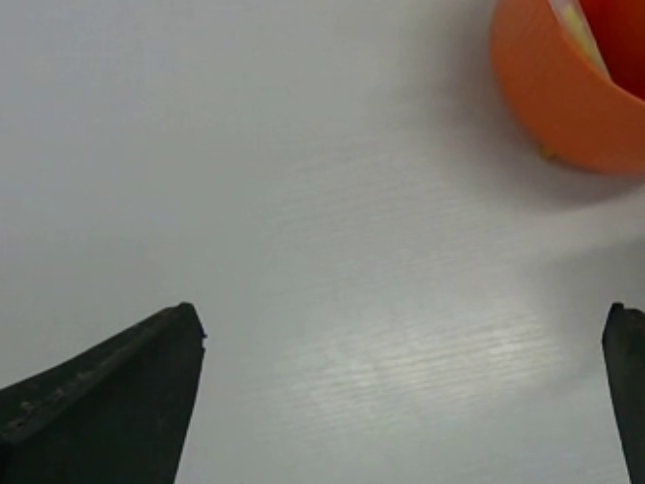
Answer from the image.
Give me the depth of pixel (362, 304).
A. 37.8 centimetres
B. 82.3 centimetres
A. 37.8 centimetres
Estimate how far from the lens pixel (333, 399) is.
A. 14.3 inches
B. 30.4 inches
A. 14.3 inches
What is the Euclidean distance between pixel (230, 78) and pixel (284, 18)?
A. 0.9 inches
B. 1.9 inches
B. 1.9 inches
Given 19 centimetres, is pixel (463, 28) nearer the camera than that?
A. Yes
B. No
B. No
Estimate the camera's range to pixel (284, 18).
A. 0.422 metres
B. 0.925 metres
A. 0.422 metres
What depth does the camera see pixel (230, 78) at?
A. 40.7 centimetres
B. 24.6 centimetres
A. 40.7 centimetres
